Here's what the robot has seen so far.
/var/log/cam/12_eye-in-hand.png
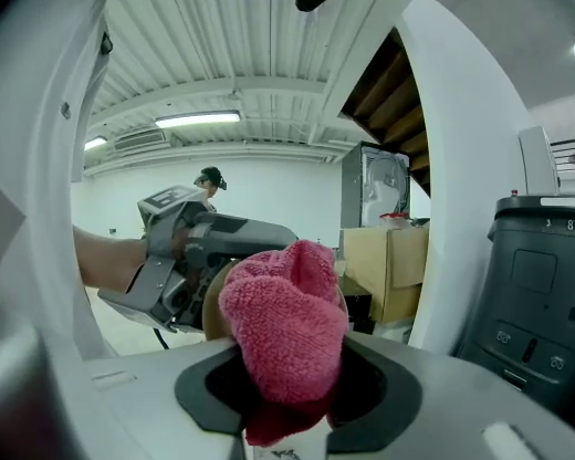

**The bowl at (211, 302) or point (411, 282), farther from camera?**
Looks like point (411, 282).

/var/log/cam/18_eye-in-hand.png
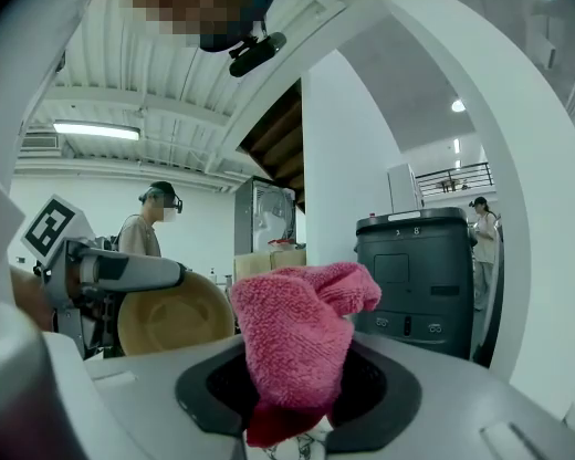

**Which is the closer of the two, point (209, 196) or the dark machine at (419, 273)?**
It looks like the dark machine at (419, 273) is nearer.

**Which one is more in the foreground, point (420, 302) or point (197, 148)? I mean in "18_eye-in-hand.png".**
Closer: point (420, 302)

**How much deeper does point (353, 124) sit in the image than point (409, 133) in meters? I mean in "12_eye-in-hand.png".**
0.50 meters farther.

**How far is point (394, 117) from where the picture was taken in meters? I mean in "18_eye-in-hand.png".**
Looks like 3.47 meters.

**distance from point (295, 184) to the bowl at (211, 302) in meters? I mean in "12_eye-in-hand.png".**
I'd say 3.46 meters.

